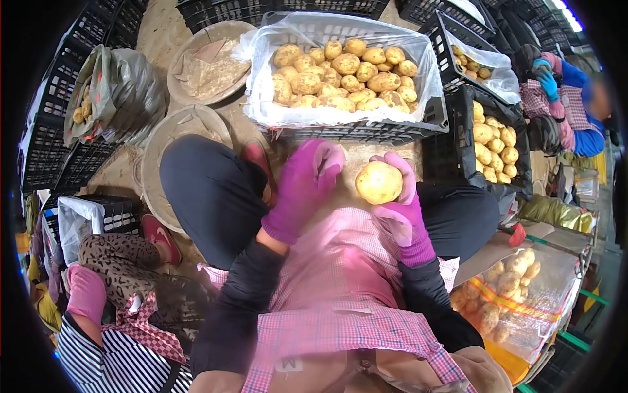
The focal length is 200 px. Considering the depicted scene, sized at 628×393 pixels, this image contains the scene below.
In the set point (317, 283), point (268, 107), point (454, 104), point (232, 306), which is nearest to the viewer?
point (232, 306)

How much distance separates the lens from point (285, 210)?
0.856ft

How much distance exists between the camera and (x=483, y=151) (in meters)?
0.53

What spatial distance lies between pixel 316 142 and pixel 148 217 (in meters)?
0.75

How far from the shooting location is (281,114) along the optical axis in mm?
380

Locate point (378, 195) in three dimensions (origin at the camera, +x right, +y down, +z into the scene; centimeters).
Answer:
(7.6, -0.3, 26.3)

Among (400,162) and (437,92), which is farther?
(437,92)

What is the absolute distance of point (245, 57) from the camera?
0.39 meters

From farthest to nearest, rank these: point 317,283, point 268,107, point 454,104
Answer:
point 454,104, point 268,107, point 317,283

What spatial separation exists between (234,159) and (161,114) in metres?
0.58

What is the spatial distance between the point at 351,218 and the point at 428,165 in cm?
49.1

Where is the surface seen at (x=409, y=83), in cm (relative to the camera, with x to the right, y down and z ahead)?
(27.3, -35.4, 51.3)

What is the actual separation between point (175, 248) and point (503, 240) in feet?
3.57

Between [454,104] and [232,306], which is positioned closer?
[232,306]

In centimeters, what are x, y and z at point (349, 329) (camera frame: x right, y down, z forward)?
(3.3, 15.6, 20.2)

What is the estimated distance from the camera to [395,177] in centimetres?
26.4

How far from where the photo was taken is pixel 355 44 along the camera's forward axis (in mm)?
467

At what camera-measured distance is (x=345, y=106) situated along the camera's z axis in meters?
0.44

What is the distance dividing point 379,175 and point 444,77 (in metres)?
0.58

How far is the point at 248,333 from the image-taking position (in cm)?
21.0

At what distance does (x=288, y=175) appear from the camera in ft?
0.85

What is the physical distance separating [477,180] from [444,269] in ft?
0.97

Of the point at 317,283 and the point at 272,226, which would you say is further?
the point at 317,283
